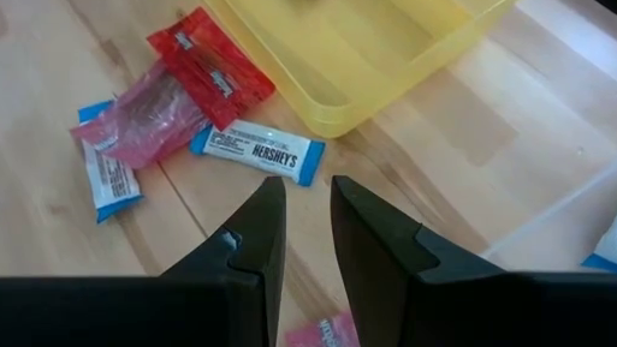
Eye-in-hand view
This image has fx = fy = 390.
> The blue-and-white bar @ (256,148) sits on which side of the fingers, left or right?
left
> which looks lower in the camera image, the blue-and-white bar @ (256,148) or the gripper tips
the gripper tips
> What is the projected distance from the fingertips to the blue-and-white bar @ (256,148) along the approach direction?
6.1 inches
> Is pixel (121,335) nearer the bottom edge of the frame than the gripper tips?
yes
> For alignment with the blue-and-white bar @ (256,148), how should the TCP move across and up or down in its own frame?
1.1 inches left; 2.0 inches down
